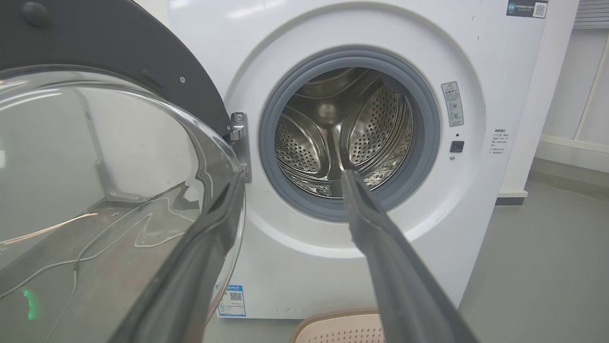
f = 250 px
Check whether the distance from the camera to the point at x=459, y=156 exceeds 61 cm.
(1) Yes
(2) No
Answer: 2
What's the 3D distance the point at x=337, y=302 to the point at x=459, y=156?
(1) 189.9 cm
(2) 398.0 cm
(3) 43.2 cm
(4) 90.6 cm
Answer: 3
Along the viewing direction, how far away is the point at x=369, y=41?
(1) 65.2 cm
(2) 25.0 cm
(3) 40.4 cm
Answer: 3
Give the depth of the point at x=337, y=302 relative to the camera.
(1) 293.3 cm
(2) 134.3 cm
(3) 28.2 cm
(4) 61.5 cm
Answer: 4
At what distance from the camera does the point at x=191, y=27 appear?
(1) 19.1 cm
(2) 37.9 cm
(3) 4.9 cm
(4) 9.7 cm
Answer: 2
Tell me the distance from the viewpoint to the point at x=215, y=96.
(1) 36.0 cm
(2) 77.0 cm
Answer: 1
